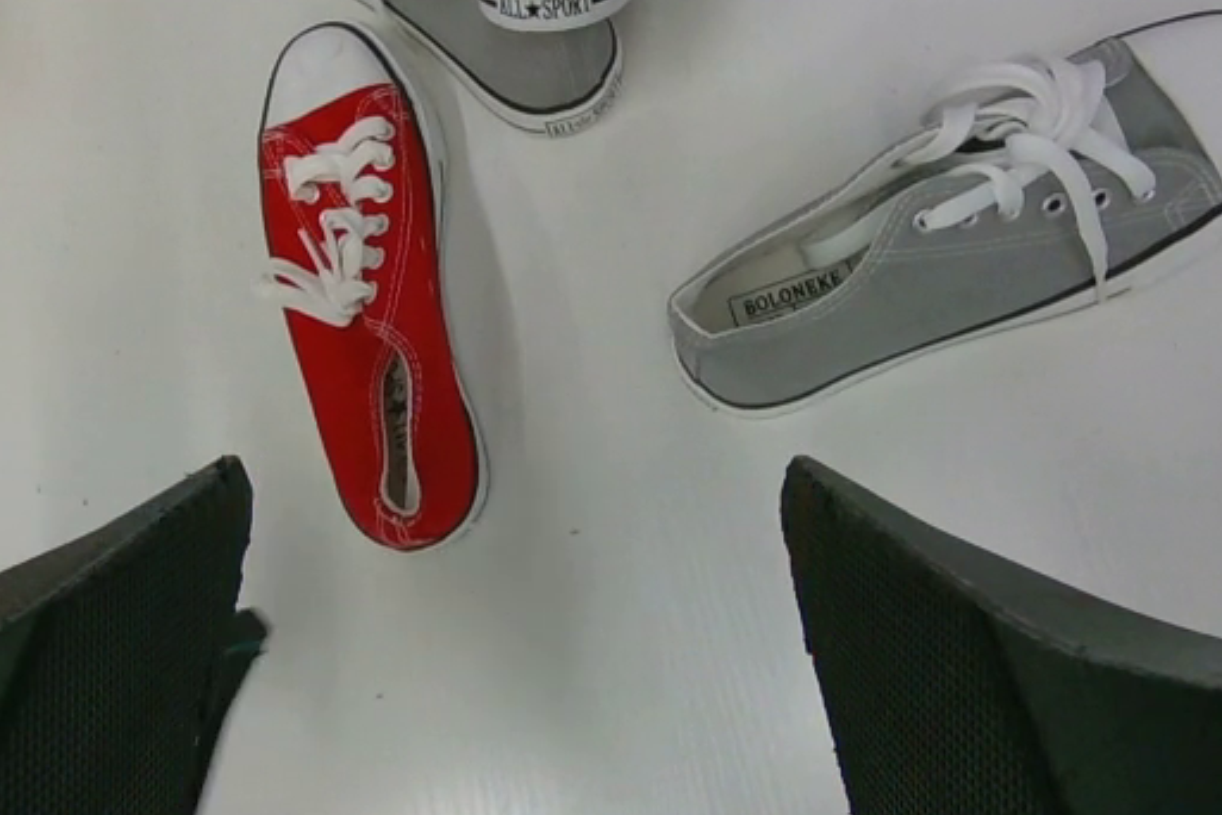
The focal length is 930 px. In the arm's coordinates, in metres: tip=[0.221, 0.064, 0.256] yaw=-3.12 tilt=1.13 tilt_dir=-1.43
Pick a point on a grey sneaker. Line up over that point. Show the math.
Grey sneaker: at (1058, 179)
Spot straight below the gripper: (673, 540)
Offset right in the picture ~ 0.144 m
Offset up in the picture ~ 0.115 m
Picture right, in the arm's axes = (cos(yaw), sin(yaw)) = (cos(-3.12), sin(-3.12)) = (-1.000, -0.022)
Picture up, in the arm's axes = (-sin(yaw), cos(yaw)) = (0.022, -1.000)
Move = offset right * picture right + offset up * picture up = 0.144 * (-1.000, -0.022) + 0.115 * (0.022, -1.000) = (-0.141, -0.118) m
Target = tip + move = (0.221, 0.064) + (-0.141, -0.118) = (0.080, -0.054) m
Distance to move = sqrt((-0.141)**2 + (-0.118)**2) = 0.184 m
Lined up already (within 0.02 m)? 0.184 >= 0.02, so no
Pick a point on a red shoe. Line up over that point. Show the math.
Red shoe: at (348, 141)
Spot straight below the gripper: (673, 540)
Offset right in the picture ~ -0.126 m
Offset up in the picture ~ 0.171 m
Picture right, in the arm's axes = (cos(yaw), sin(yaw)) = (cos(-3.12), sin(-3.12)) = (-1.000, -0.022)
Picture up, in the arm's axes = (-sin(yaw), cos(yaw)) = (0.022, -1.000)
Move = offset right * picture right + offset up * picture up = -0.126 * (-1.000, -0.022) + 0.171 * (0.022, -1.000) = (0.130, -0.168) m
Target = tip + move = (0.221, 0.064) + (0.130, -0.168) = (0.351, -0.104) m
Distance to move = sqrt(0.130**2 + (-0.168)**2) = 0.212 m
Lined up already (within 0.02 m)? 0.212 >= 0.02, so no
